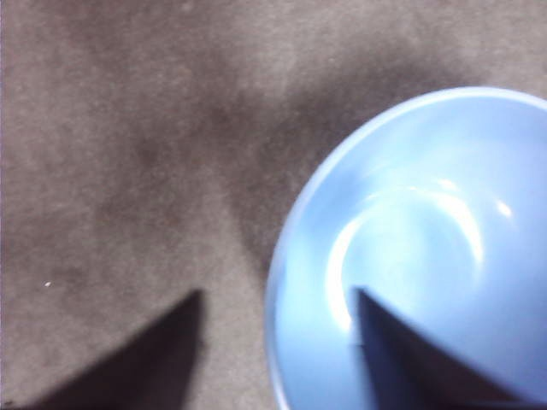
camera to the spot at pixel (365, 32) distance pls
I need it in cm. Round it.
roughly 17 centimetres
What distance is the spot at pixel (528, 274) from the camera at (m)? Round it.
roughly 0.16 metres
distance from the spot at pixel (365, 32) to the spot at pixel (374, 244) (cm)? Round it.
roughly 9 centimetres
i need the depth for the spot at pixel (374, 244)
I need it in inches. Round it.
roughly 6 inches
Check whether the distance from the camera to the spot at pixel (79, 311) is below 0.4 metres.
yes
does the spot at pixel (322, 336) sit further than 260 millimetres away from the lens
no
